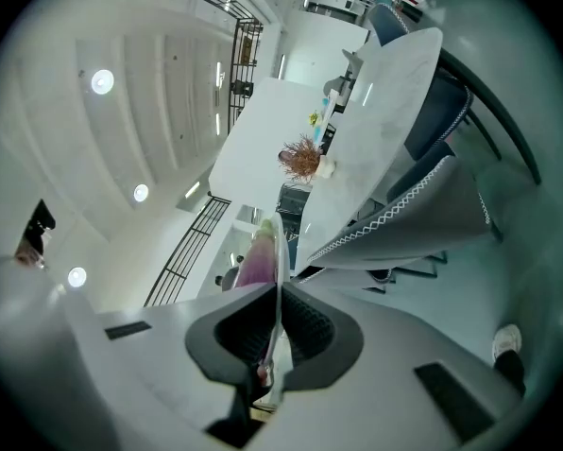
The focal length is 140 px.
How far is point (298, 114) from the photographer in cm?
270.3

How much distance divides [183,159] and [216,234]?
4712 mm

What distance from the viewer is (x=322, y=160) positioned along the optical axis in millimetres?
634

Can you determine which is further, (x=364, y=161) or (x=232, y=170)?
(x=232, y=170)

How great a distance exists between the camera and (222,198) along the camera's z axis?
17.844ft

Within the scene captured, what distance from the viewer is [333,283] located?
19.76 inches

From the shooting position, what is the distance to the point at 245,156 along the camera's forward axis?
383.8 cm

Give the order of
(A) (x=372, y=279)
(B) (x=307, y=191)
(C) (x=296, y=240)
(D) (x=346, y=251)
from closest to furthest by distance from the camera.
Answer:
1. (D) (x=346, y=251)
2. (A) (x=372, y=279)
3. (C) (x=296, y=240)
4. (B) (x=307, y=191)

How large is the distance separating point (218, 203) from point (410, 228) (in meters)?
6.014

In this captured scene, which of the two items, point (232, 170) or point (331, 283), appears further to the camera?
point (232, 170)

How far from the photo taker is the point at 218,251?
169.44 inches

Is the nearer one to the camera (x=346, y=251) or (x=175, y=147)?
(x=346, y=251)

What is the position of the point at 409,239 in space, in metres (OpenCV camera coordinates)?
(0.215, 0.027, 0.194)

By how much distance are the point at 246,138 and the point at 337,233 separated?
3.960 m

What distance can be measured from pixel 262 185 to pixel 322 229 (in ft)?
13.834

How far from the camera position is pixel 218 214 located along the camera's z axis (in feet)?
17.078

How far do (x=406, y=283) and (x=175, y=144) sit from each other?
8.094m

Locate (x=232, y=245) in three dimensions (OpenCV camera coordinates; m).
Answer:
(-1.947, 0.809, 5.545)

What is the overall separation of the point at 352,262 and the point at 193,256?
4.931m

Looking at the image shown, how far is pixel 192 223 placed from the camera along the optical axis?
4.728 metres

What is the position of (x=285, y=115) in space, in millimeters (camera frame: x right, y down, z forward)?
(103, -2539, 2781)

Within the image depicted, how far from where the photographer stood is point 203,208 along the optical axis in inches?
202.57

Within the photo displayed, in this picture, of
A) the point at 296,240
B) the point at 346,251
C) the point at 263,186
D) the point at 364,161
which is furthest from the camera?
the point at 263,186
